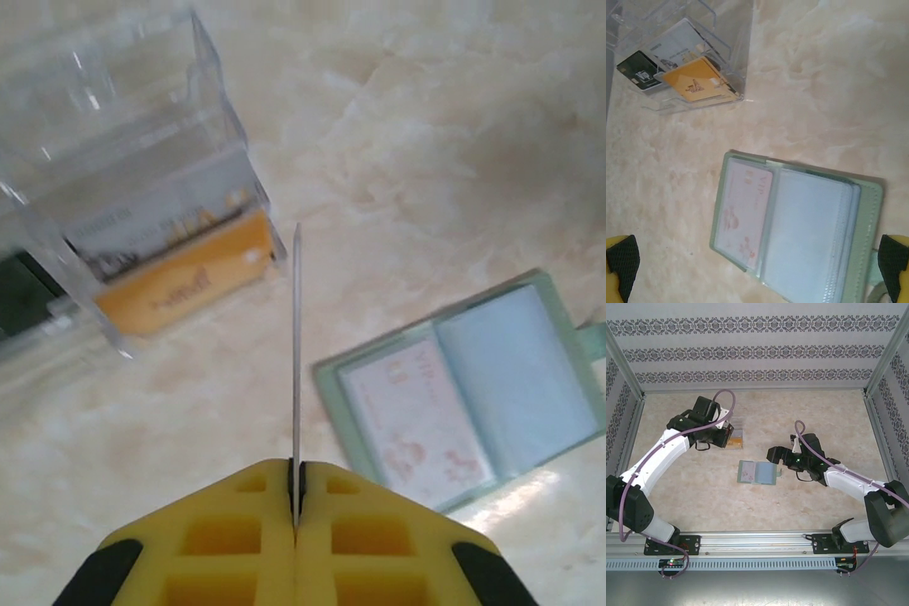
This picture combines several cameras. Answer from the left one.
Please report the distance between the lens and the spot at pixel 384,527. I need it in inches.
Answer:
Maybe 2.8in.
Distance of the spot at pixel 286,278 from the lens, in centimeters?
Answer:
28.8cm.
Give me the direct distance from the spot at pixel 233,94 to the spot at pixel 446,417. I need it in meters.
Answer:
I'd say 0.228m.
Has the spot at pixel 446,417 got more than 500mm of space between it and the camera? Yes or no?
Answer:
no
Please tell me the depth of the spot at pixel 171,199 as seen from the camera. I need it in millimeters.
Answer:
220mm.
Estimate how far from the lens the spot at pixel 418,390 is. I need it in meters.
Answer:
It's roughly 0.283m from the lens.
